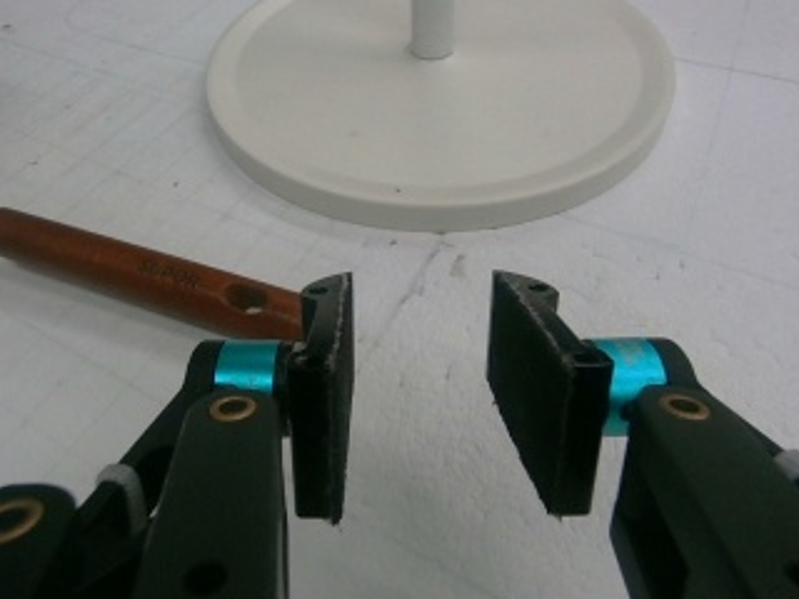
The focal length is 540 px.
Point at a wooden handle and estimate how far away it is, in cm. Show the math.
Pixel: (225, 303)
Edges: (133, 301), (148, 251)
Size in the image = sqrt((148 - 133)^2 + (301 - 251)^2) = 52 px
Real size ≈ 1.6 cm
Distance from the camera = focal length * real size / size in the image = 540 * 1.6 / 52 = 16.6 cm
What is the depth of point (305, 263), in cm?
18.9
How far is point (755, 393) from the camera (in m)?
0.151
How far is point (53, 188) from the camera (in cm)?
22.1
